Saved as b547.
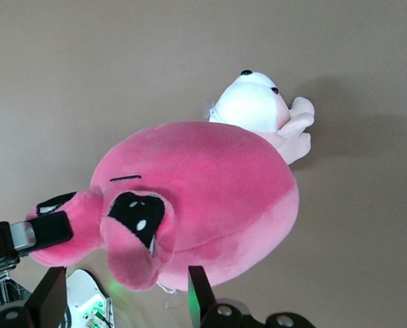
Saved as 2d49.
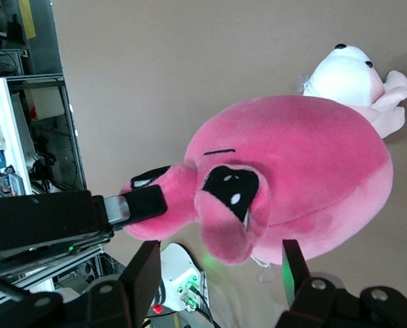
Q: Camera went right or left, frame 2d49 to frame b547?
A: Right
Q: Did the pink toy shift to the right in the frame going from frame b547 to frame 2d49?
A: Yes
